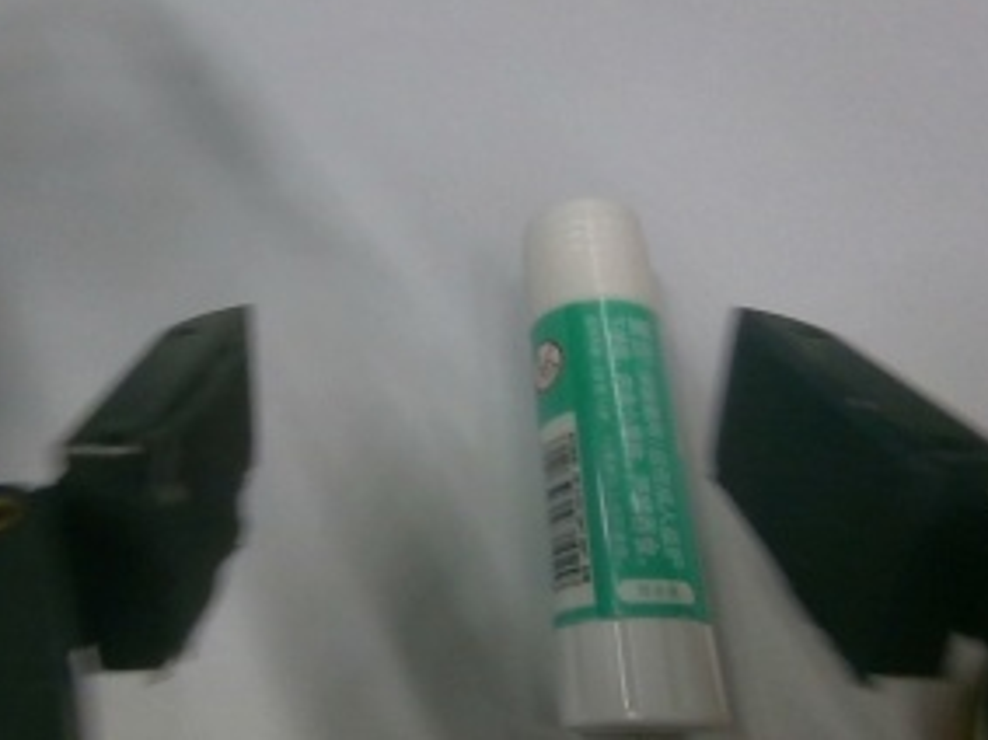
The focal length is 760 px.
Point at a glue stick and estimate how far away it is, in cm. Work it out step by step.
Pixel: (616, 493)
Opposite edges: (545, 474), (681, 462)
Size in pixels = √((681 - 545)² + (474 - 462)²) = 137 px
Actual size ≈ 2.3 cm
Distance = focal length × actual size / size in pixels = 760 × 2.3 / 137 = 12.8 cm
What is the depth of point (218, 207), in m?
0.191
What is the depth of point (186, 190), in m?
0.194
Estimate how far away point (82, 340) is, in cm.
17.1
